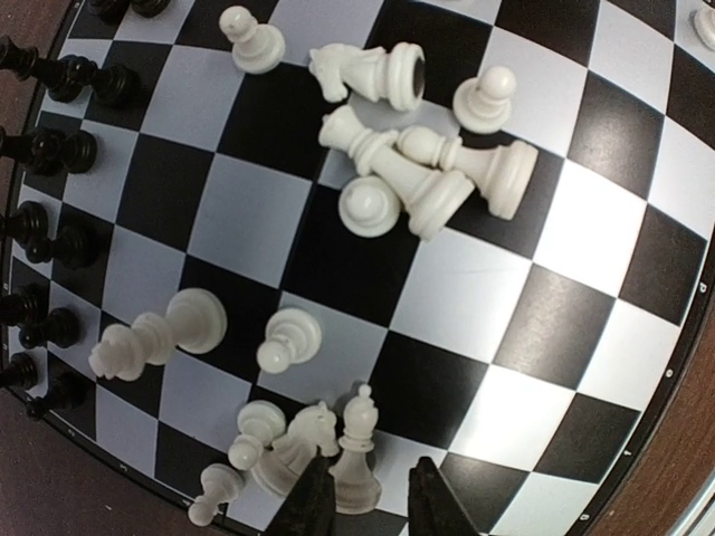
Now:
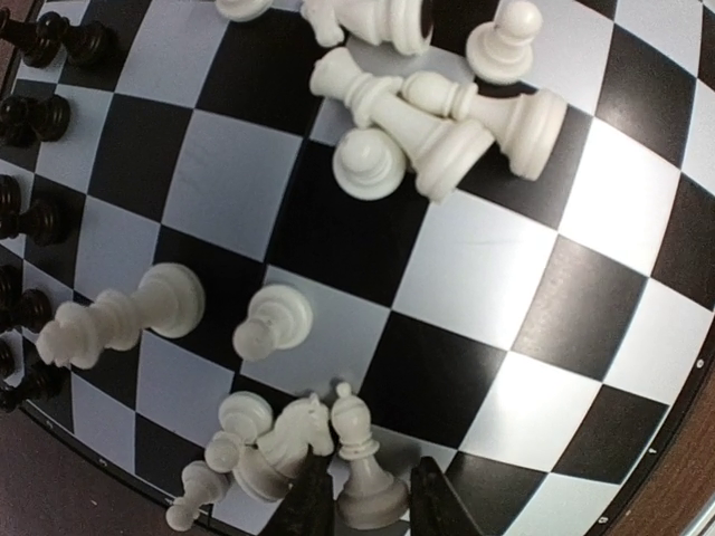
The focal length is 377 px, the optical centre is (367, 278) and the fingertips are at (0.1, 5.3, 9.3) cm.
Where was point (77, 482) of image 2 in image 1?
[95, 488]
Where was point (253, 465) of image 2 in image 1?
[268, 464]
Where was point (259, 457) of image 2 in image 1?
[274, 457]
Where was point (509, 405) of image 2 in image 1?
[492, 412]
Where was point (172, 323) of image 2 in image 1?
[199, 341]
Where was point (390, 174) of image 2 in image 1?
[387, 216]
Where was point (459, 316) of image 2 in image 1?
[447, 335]
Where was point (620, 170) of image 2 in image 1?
[590, 205]
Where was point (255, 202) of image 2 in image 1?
[270, 237]
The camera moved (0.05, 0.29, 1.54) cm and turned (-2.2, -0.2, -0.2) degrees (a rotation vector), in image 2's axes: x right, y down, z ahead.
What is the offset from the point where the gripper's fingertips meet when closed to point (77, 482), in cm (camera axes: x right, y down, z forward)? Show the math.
Match in image 1: (95, 488)
Lens distortion: too large to triangulate
Depth ≈ 13.7 cm
Right of the camera ≈ -15.3 cm
Down from the camera ≈ 10.7 cm
From the fingertips = (right, down, depth) - fingertips = (-15.3, 10.7, 13.7) - (0.1, 5.3, 9.3) = (-15.4, 5.4, 4.4) cm
Between the fingers? no
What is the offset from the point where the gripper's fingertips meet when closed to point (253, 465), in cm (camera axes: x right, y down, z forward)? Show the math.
Match in image 1: (268, 464)
Lens distortion: too large to triangulate
Depth ≈ 8.6 cm
Right of the camera ≈ -3.0 cm
Down from the camera ≈ 4.8 cm
From the fingertips = (right, down, depth) - fingertips = (-3.0, 4.8, 8.6) - (0.1, 5.3, 9.3) = (-3.1, -0.5, -0.7) cm
Between the fingers? maybe
